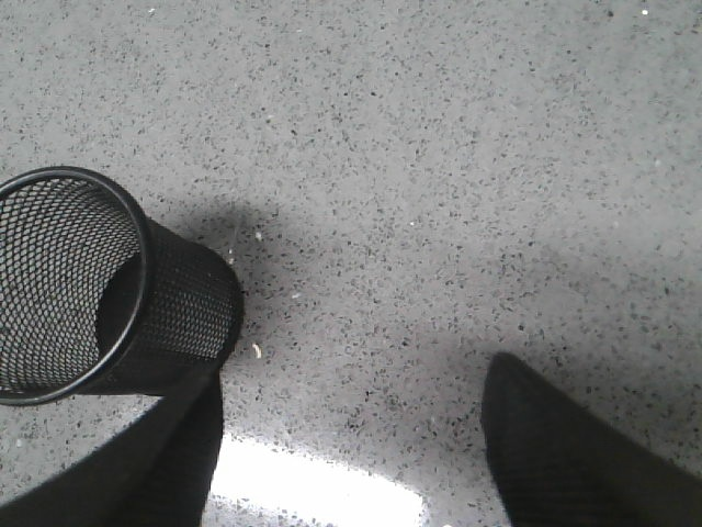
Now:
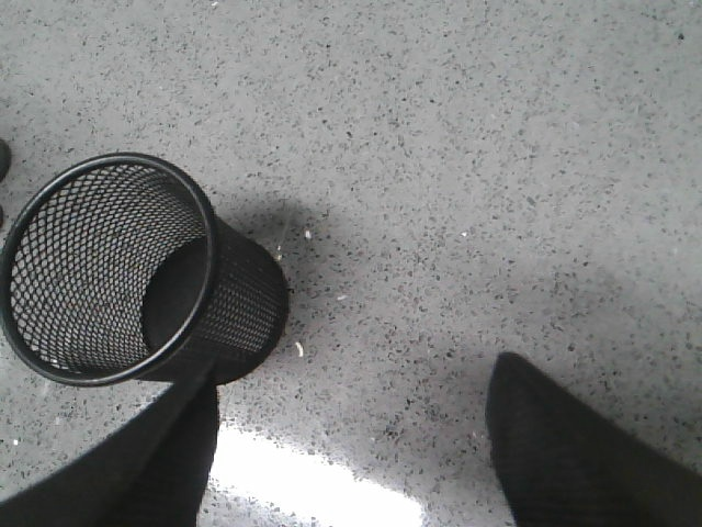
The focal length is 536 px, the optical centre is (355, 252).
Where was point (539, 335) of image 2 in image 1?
[490, 317]
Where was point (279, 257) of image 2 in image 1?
[231, 260]
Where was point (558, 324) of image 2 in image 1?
[508, 305]
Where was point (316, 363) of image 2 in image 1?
[274, 364]
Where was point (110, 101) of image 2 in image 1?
[51, 116]
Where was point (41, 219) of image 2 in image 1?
out of view
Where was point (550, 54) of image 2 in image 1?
[485, 39]
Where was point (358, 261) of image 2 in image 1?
[310, 258]
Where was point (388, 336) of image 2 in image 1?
[344, 330]
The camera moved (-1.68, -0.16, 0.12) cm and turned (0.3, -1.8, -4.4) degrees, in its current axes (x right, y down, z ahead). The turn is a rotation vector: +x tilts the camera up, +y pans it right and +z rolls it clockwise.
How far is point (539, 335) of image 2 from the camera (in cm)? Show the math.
In image 1: (490, 317)
Lens distortion: small
Without the rotation = (490, 317) rotated by (-0.3, 1.8, 4.4) degrees = (503, 331)
Shift in x = 503 - 539 = -36 px
Pixels from centre = 503 - 355 = 148 px
Depth = (focal length * move right - pixels from centre * move ahead) / shift = (536 * (-1.68) - 148 * 0.12) / (-36) = (-900.48 - 17.76) / (-36) = -918.24 / (-36) = 25.5 cm
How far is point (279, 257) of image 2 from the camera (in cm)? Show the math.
In image 1: (231, 260)
Lens distortion: small
Without the rotation = (231, 260) rotated by (-0.3, 1.8, 4.4) degrees = (248, 254)
Shift in x = 248 - 279 = -31 px
Pixels from centre = 248 - 355 = -107 px
Depth = (focal length * move right - pixels from centre * move ahead) / shift = (536 * (-1.68) - (-107) * 0.12) / (-31) = (-900.48 - (-12.84)) / (-31) = -887.64 / (-31) = 28.6 cm
